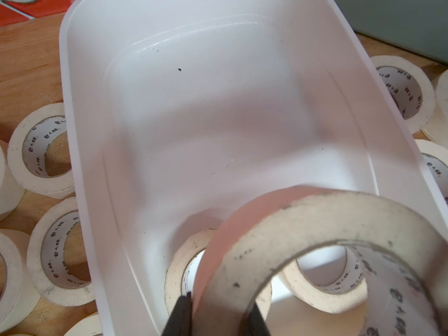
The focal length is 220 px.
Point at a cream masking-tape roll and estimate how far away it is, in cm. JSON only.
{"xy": [406, 80], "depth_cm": 30.8}
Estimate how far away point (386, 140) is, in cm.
24.3
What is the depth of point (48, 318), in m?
0.26
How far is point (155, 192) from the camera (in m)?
0.29
